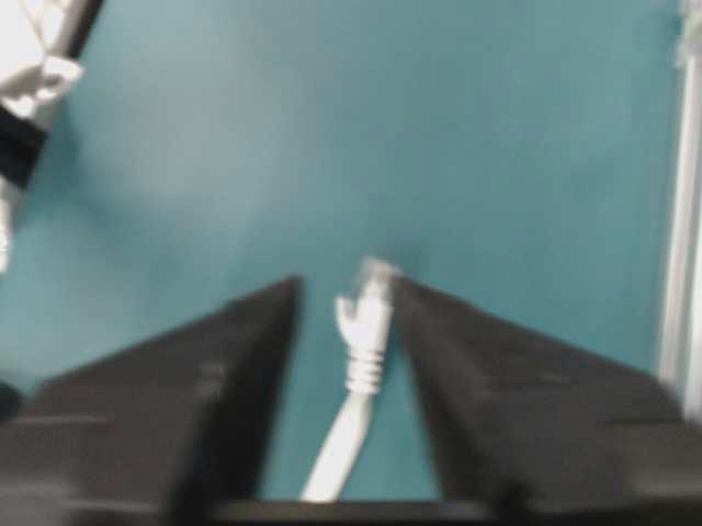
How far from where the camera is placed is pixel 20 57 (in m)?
0.25

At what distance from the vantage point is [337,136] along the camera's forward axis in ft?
0.77

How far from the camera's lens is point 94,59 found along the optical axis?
0.24 metres

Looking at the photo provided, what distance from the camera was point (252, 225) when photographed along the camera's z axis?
232mm

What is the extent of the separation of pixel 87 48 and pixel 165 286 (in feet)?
0.29

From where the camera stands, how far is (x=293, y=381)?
223 mm

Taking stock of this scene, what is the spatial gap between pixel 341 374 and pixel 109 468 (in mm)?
153

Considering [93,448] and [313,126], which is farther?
[313,126]

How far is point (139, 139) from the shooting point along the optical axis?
0.783 ft

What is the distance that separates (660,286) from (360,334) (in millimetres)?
95

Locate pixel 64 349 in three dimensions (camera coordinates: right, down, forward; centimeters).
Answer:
(-9.0, 2.4, 22.8)

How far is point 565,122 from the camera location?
0.23m

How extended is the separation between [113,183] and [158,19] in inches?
2.36

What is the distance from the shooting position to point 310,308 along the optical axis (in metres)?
0.23

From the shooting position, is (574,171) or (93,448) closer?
(93,448)

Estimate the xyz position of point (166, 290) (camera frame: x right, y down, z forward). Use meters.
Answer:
(-0.058, 0.006, 0.229)

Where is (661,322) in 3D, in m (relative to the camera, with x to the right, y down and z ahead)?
(0.098, 0.015, 0.221)

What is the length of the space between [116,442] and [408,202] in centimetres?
16.6

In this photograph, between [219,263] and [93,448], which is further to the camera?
[219,263]

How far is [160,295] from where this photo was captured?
0.23 metres

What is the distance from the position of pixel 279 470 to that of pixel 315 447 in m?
0.01
